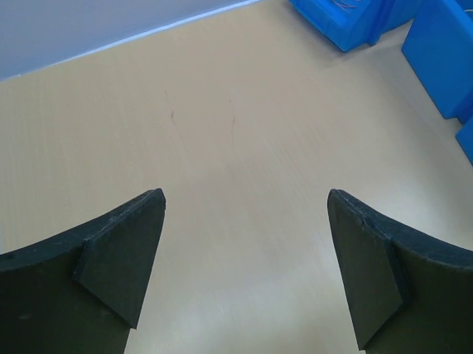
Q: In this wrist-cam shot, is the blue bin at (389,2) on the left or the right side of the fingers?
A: Right!
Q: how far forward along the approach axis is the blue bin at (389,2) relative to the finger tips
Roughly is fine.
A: It's 32 centimetres.
